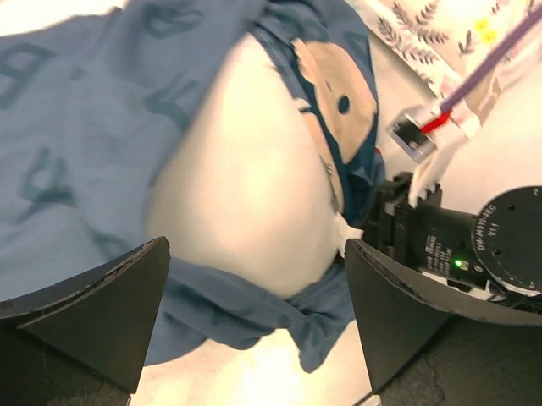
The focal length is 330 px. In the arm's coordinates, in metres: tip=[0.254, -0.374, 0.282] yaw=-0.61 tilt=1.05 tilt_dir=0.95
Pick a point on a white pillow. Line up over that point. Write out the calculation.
White pillow: pixel (246, 169)
Going straight down, the gripper lands at: (263, 252)
Offset right in the image ~ -0.014 m
Offset up in the image ~ 0.066 m
Image right, in the arm's axes = (cos(yaw), sin(yaw)) = (cos(-0.61), sin(-0.61)) = (0.820, -0.573)
Image up, in the arm's axes = (-sin(yaw), cos(yaw)) = (0.573, 0.820)
Move = offset right * image right + offset up * image up = -0.014 * (0.820, -0.573) + 0.066 * (0.573, 0.820) = (0.026, 0.062) m
Goal = tip + move = (0.254, -0.374) + (0.026, 0.062) = (0.280, -0.312) m
Distance to move = sqrt(0.026**2 + 0.062**2) = 0.067 m
Lined up before moving (within 0.02 m)? 0.067 >= 0.02, so no
